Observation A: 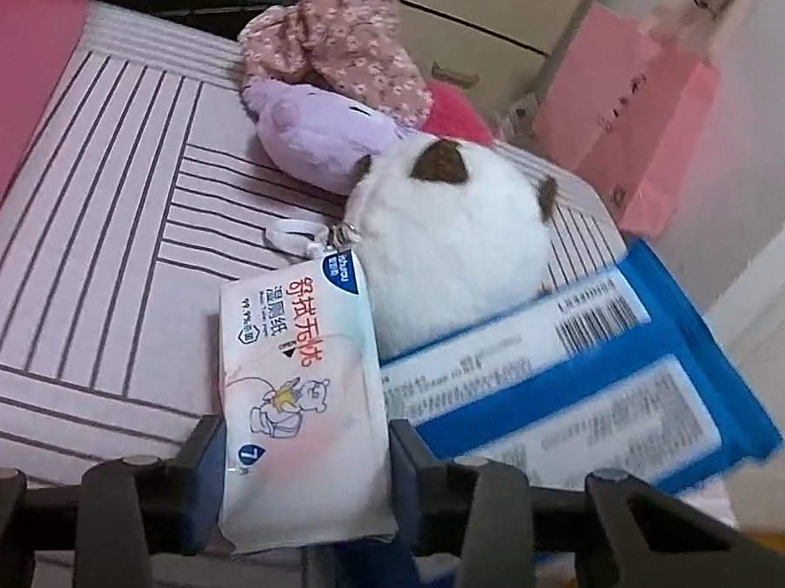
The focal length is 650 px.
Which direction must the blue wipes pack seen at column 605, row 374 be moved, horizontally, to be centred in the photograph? left
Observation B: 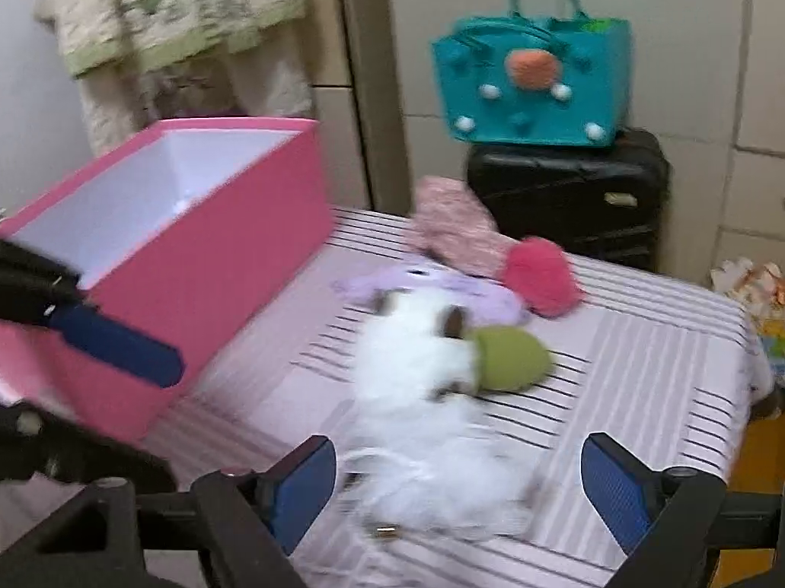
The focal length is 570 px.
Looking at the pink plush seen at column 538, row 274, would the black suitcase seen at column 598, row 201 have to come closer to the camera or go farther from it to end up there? closer
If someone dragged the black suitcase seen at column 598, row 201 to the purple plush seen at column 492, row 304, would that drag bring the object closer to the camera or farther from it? closer
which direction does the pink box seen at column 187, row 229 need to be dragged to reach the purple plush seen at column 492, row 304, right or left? right
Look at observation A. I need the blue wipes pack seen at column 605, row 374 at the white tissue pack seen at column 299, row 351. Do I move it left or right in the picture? left
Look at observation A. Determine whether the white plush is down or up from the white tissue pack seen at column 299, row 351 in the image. up
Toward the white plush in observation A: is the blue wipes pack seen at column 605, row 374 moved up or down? up
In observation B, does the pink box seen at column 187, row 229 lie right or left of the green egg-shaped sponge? left
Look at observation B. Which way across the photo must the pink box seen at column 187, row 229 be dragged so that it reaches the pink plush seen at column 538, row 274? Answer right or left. right
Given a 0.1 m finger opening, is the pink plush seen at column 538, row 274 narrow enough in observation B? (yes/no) yes
